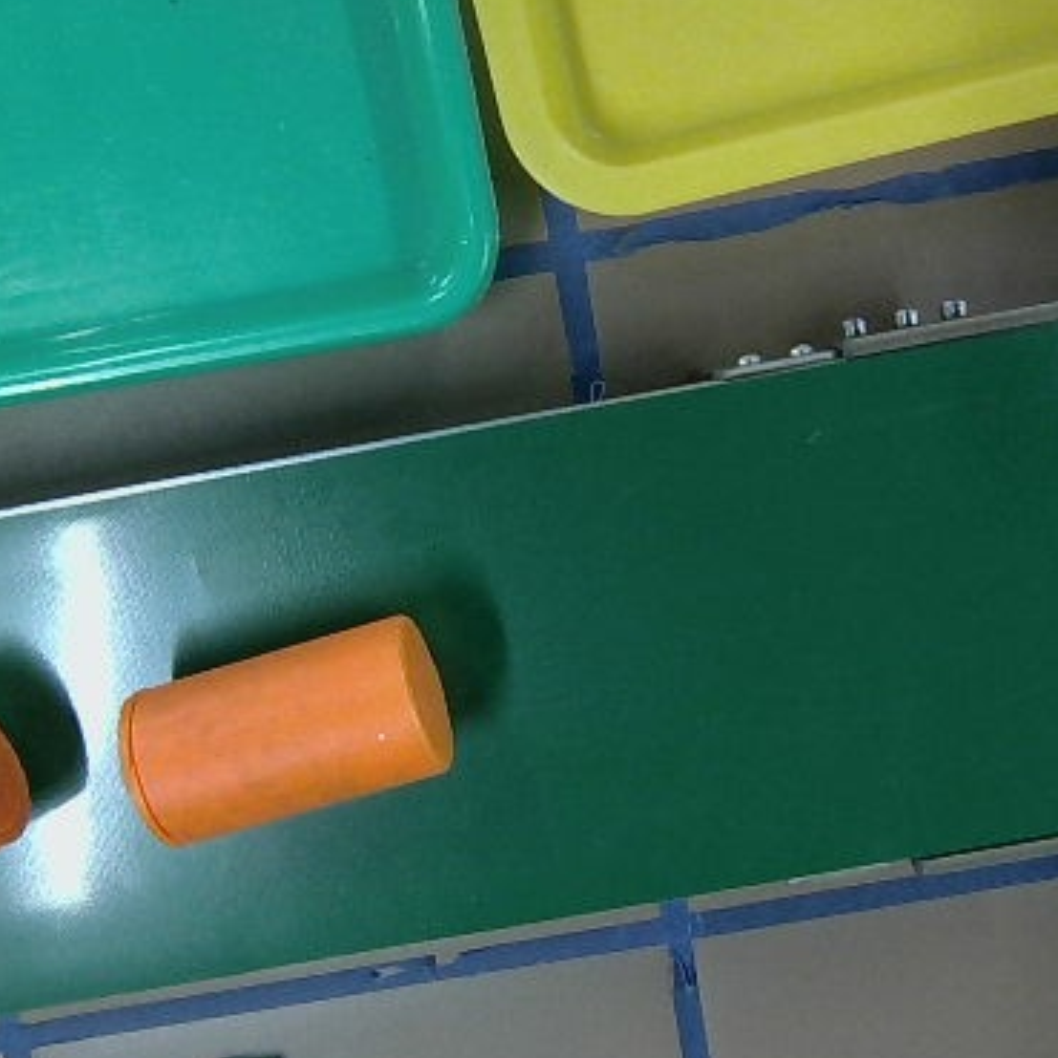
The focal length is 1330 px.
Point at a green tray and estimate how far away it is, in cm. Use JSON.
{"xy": [789, 623], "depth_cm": 38.3}
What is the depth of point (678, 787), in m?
0.391
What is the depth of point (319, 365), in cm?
43.7
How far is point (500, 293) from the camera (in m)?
0.433
